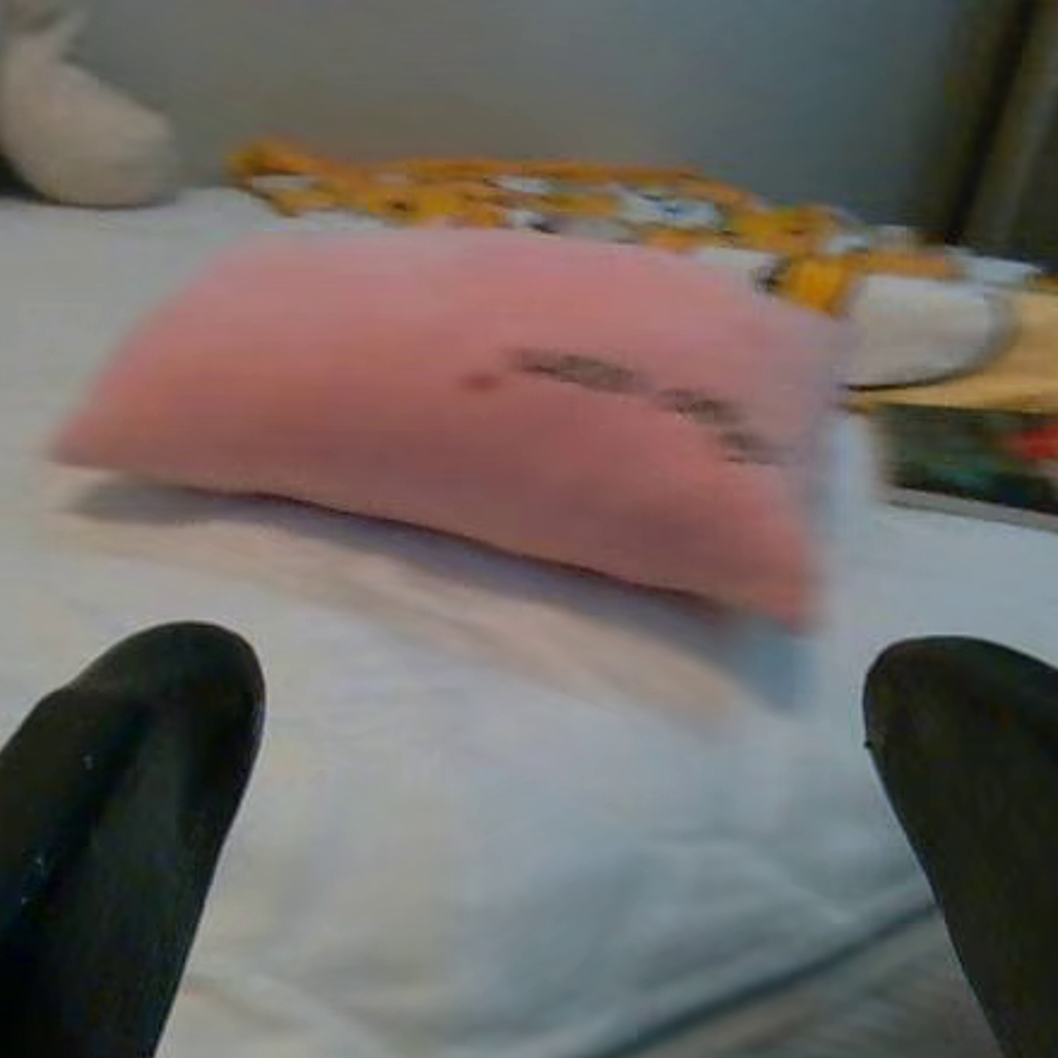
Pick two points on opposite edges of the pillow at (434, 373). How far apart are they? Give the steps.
Real span ≈ 33.9 cm
Edges: (157, 311), (819, 460)
Span in the image = sqrt((819 - 157)^2 + (460 - 311)^2) = 679 px
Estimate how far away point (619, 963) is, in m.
0.36
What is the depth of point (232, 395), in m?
0.47
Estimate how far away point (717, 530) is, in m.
0.41
